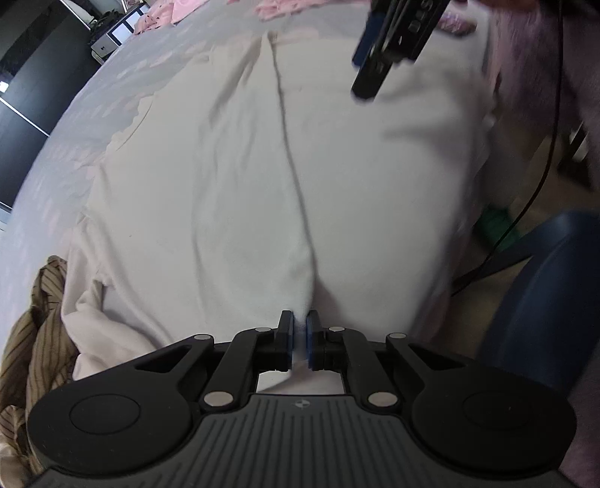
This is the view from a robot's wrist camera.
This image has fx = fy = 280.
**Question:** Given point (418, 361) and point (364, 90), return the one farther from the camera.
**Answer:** point (364, 90)

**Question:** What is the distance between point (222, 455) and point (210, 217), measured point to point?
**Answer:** 9.5 in

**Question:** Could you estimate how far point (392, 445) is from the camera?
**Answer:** 1.7 in

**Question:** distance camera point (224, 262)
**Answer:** 9.4 in

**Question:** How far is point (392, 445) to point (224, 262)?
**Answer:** 8.4 in

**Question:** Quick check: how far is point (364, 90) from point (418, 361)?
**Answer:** 7.4 in

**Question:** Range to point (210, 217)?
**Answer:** 10.3 in

